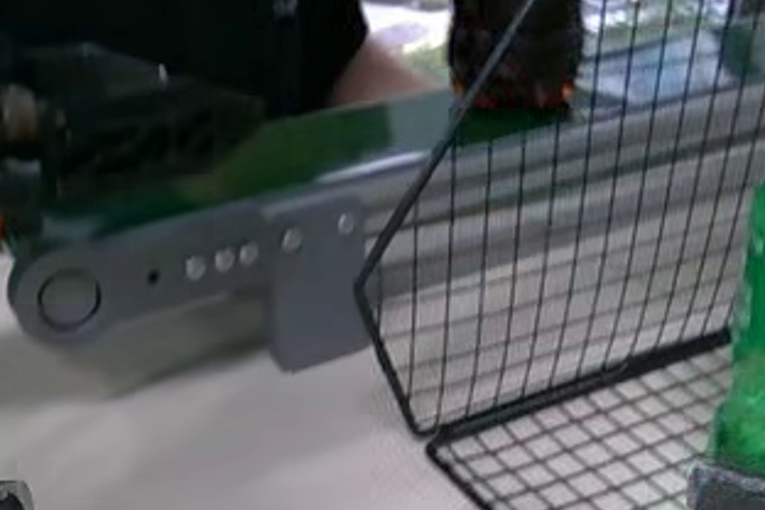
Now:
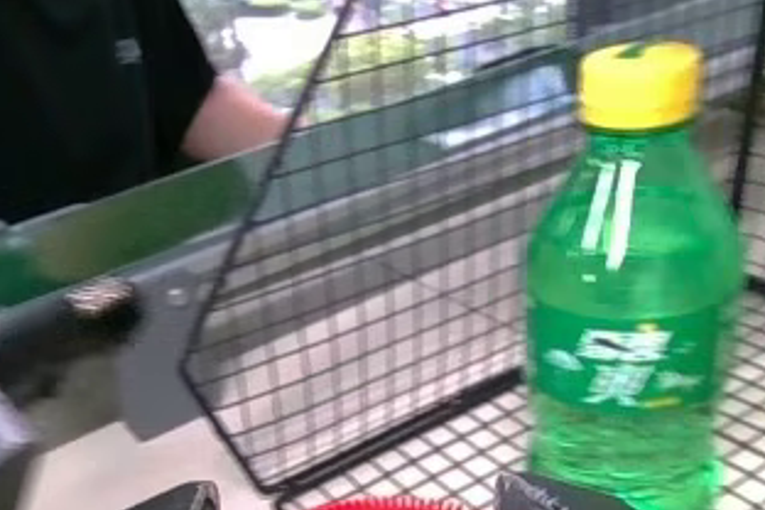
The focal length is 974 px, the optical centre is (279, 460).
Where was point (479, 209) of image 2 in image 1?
[651, 175]
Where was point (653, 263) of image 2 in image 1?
out of view
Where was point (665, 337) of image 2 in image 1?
out of view
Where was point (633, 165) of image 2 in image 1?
out of view
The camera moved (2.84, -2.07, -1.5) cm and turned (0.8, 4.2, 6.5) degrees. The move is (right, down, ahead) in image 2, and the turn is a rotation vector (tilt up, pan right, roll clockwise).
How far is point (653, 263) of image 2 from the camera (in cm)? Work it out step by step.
Same point in image 1: out of view, so can't triangulate
Depth by eye: about 25.1 cm
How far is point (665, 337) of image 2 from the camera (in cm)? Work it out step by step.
Same point in image 1: out of view, so can't triangulate
Depth by eye: about 25.7 cm
